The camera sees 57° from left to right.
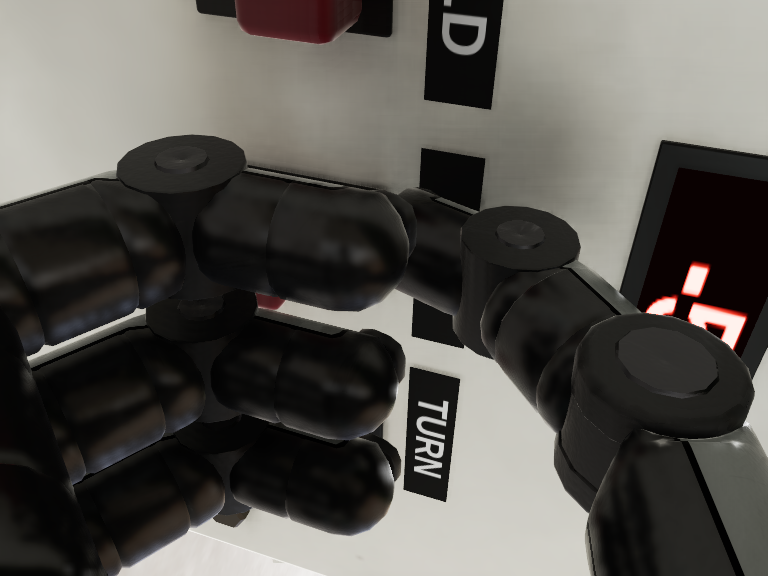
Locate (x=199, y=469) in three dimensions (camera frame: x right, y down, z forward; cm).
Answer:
(-2.9, 2.8, 11.0)

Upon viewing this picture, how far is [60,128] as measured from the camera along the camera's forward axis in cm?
17.1

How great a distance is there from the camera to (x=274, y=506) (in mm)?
112

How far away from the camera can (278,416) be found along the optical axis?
99mm

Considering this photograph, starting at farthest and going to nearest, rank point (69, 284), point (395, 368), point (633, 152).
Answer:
point (633, 152) > point (395, 368) > point (69, 284)

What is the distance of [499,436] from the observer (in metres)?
0.183

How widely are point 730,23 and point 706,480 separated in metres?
0.074

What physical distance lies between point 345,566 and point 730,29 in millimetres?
203

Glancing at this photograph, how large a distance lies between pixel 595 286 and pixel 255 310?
5.0 cm

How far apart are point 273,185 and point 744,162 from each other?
0.276 feet

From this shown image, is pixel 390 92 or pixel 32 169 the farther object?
pixel 32 169

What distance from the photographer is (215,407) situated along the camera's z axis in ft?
0.344

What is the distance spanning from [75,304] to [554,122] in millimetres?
89

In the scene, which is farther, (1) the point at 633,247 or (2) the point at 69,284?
(1) the point at 633,247

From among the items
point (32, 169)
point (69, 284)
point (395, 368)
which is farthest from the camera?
point (32, 169)

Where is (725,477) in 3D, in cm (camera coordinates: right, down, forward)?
(3.6, 2.0, 7.5)

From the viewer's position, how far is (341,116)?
14.4 cm

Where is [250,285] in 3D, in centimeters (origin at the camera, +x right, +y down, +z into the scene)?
(-1.6, 0.0, 8.8)

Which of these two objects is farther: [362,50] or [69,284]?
[362,50]

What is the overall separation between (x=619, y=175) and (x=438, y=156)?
0.035m

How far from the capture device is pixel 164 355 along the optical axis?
96mm

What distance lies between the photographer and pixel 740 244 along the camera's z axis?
0.130 meters

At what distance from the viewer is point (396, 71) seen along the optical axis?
13.4 cm
